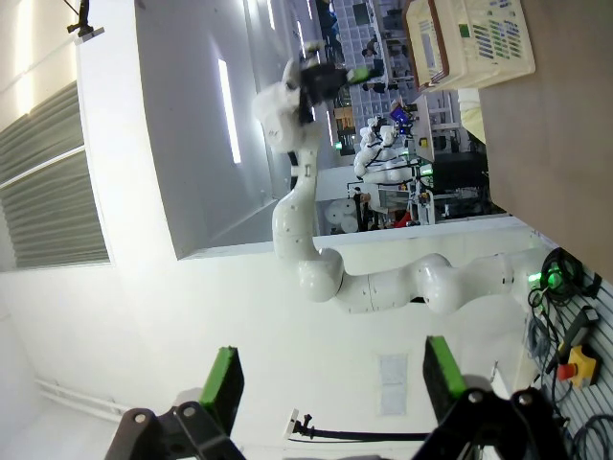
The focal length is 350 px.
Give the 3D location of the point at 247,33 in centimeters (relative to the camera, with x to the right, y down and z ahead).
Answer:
(-74.3, -240.3, 352.4)

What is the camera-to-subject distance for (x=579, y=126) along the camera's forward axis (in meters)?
0.414

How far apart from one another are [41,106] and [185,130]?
60.97 inches

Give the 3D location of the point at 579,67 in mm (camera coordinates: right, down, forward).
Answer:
(411, -262, 366)

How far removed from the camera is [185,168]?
7.971ft

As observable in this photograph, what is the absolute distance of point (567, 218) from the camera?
20.05 inches

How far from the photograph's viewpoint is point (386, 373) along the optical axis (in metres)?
2.076

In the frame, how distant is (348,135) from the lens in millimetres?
6368

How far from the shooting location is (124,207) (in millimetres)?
2188

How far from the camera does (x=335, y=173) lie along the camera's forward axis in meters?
5.170

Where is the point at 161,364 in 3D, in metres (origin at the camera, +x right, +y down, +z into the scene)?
(-1.195, 1.005, 2.472)

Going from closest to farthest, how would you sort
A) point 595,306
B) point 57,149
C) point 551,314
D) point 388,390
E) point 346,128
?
point 595,306, point 551,314, point 388,390, point 57,149, point 346,128

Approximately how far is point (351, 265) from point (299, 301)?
38.9 cm

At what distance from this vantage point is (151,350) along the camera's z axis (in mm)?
2454

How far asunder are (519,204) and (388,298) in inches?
16.43

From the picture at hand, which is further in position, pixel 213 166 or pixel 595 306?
pixel 213 166

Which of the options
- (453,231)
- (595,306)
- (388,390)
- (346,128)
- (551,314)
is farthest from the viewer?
(346,128)

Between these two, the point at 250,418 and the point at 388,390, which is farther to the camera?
the point at 250,418

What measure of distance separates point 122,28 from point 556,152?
2.552 m

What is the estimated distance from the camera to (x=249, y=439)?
8.231 feet

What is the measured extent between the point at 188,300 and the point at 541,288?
210.1 cm

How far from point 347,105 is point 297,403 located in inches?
213.43

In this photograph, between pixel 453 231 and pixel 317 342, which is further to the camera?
pixel 317 342
